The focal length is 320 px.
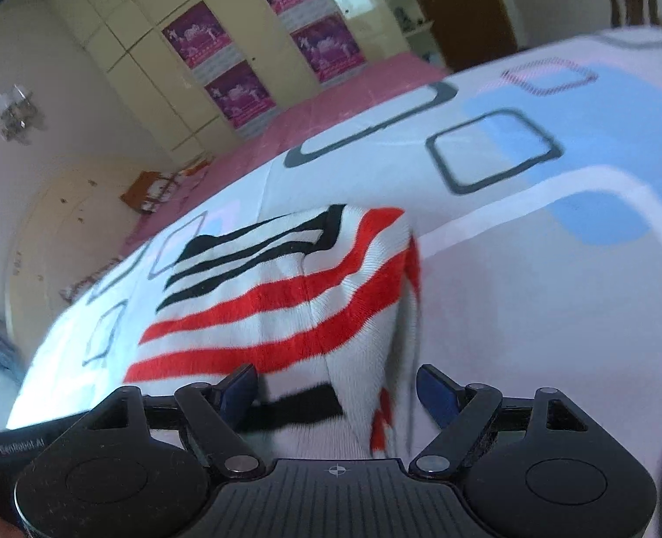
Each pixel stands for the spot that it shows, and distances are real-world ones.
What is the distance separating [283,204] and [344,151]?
0.323ft

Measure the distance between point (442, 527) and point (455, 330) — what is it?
0.419ft

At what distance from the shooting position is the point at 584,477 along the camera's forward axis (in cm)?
3.8

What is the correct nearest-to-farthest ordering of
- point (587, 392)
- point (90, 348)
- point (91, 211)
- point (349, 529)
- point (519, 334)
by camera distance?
point (349, 529), point (587, 392), point (519, 334), point (90, 348), point (91, 211)

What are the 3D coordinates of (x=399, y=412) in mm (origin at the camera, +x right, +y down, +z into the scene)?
(31, 66, 138)

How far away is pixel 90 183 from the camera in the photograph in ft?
4.955

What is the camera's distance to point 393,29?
186.6 centimetres

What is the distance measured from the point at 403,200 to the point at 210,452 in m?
0.228

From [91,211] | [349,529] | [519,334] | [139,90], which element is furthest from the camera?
[139,90]

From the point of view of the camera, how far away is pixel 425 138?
0.302 metres

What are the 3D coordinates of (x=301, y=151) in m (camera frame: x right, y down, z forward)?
(-0.042, -0.165, 0.437)

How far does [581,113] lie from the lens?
0.210m

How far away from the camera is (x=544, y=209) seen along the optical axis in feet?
0.561

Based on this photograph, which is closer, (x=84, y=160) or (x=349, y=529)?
(x=349, y=529)

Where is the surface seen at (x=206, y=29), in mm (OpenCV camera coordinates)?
(-894, -1733, 1749)

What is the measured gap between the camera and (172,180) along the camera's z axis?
188.8cm

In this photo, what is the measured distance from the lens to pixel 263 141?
149.3 centimetres

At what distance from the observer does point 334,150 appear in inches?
15.17

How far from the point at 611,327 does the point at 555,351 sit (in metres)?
0.032

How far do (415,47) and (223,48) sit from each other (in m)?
1.483

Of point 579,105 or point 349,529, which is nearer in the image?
point 349,529

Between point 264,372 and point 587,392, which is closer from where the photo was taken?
point 587,392

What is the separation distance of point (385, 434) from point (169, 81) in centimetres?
270.4
